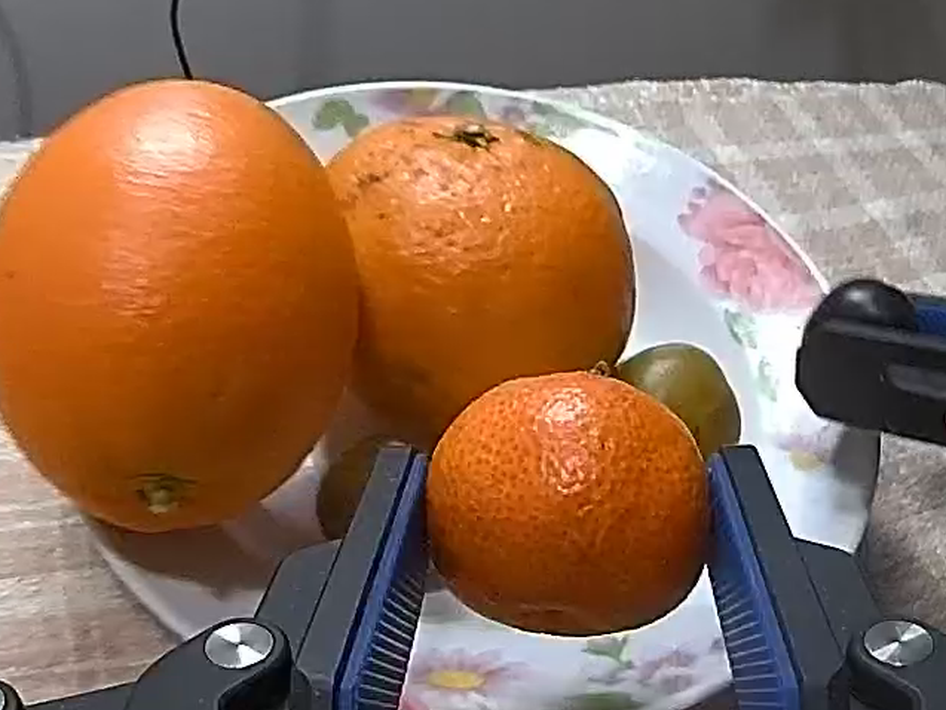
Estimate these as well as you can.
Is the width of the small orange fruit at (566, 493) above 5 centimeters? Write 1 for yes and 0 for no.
0
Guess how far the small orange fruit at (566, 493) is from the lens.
The small orange fruit at (566, 493) sits 104 millimeters from the camera.
